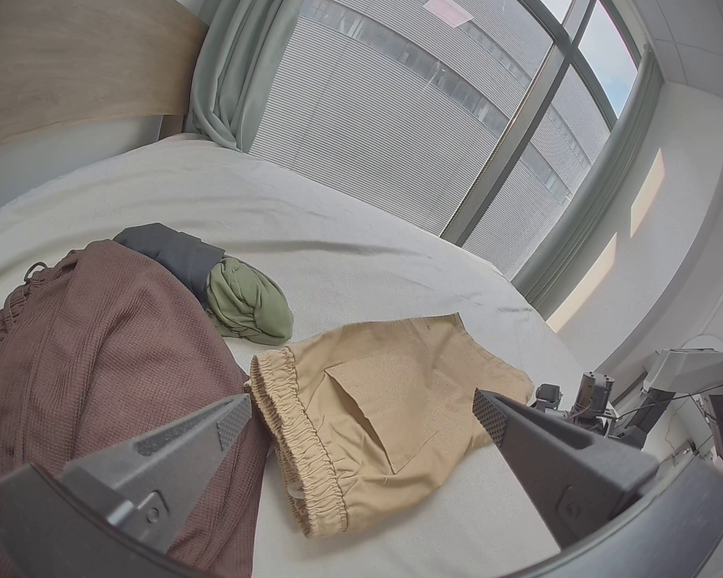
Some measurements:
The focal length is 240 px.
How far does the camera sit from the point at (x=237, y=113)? 776mm
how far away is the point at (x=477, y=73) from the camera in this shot 906mm
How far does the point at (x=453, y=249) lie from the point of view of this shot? 1267mm
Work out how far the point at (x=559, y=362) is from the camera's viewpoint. 732mm
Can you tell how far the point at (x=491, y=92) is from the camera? 980mm
